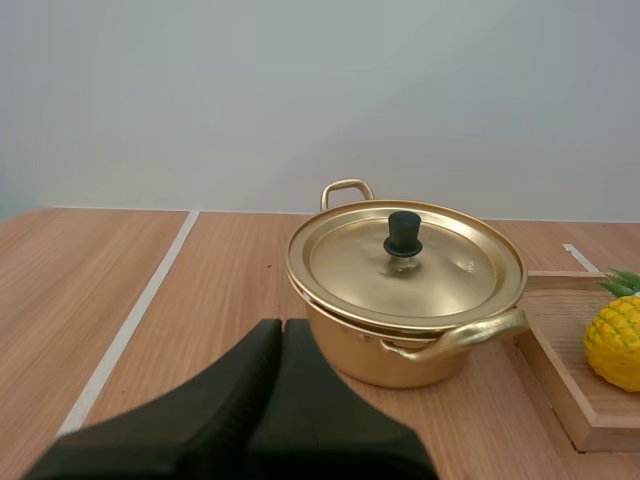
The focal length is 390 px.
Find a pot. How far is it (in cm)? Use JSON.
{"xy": [407, 284], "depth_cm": 25.7}
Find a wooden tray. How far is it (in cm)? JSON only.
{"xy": [598, 414], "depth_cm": 25.3}
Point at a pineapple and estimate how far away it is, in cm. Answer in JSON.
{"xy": [612, 340], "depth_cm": 25.3}
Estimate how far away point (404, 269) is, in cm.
26.9
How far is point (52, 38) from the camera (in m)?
0.39
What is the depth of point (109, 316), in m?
0.33
